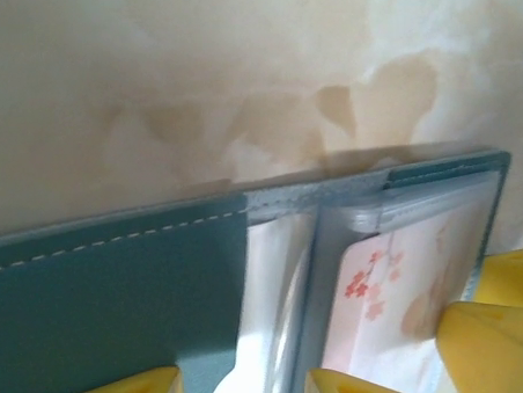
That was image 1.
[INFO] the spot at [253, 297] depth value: 10 cm
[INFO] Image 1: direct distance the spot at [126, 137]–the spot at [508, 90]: 12 cm
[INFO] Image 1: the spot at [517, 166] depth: 16 cm
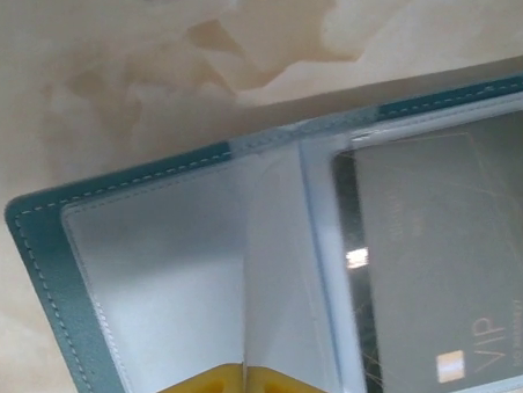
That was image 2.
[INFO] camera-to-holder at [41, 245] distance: 13 cm
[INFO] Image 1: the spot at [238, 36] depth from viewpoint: 8 cm
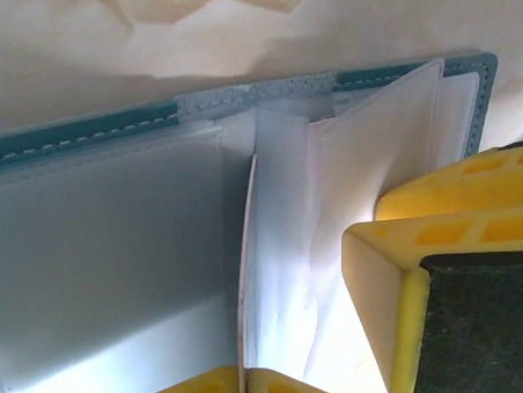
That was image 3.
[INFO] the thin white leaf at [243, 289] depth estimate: 12 cm
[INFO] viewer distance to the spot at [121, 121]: 9 cm
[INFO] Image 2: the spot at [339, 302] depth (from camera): 14 cm
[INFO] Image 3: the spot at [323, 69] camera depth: 11 cm
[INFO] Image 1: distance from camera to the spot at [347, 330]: 10 cm
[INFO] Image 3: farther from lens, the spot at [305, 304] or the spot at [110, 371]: the spot at [305, 304]
